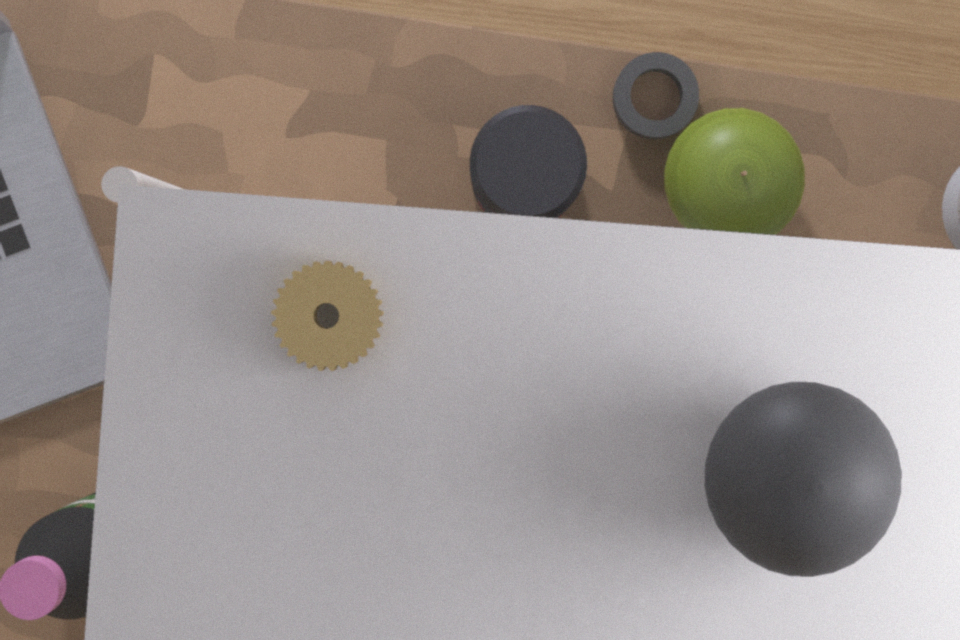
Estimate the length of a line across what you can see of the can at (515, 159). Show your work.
Real size: about 6.5 cm
Endpoints: (470, 156), (586, 165)
Apparent size = sqrt((586 - 470)^2 + (165 - 156)^2) = 116 px
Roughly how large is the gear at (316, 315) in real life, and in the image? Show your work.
Real size: about 3.8 cm
Endpoints: (274, 315), (381, 315)
Apparent size = 381 - 274 = 107 px
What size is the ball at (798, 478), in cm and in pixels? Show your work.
Real size: about 6.5 cm
Endpoints: (707, 455), (898, 503)
Apparent size = sqrt((898 - 707)^2 + (503 - 455)^2) = 197 px
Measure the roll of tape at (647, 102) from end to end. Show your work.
Real size: about 5.4 cm
Endpoints: (624, 126), (686, 64)
Apparent size = sqrt((686 - 624)^2 + (126 - 64)^2) = 88 px
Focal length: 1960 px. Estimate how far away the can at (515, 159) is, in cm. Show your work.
Depth = focal length * real size / apparent size = 1960 * 6.5 / 116 = 109.8 cm
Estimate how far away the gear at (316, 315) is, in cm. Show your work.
Depth = focal length * real size / apparent size = 1960 * 3.8 / 107 = 69.6 cm
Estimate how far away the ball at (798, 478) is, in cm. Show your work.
Depth = focal length * real size / apparent size = 1960 * 6.5 / 197 = 64.7 cm
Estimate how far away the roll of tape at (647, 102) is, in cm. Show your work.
Depth = focal length * real size / apparent size = 1960 * 5.4 / 88 = 120.3 cm
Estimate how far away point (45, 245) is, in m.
1.20
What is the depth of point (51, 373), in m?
1.20
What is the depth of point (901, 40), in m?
2.13
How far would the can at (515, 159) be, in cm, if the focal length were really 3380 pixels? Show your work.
Depth = focal length * real size / apparent size = 3380 * 6.5 / 116 = 189.4 cm
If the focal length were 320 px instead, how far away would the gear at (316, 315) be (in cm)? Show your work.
Depth = focal length * real size / apparent size = 320 * 3.8 / 107 = 11.4 cm
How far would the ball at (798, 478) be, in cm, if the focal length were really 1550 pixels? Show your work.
Depth = focal length * real size / apparent size = 1550 * 6.5 / 197 = 51.1 cm
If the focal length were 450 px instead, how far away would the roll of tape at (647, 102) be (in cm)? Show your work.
Depth = focal length * real size / apparent size = 450 * 5.4 / 88 = 27.6 cm
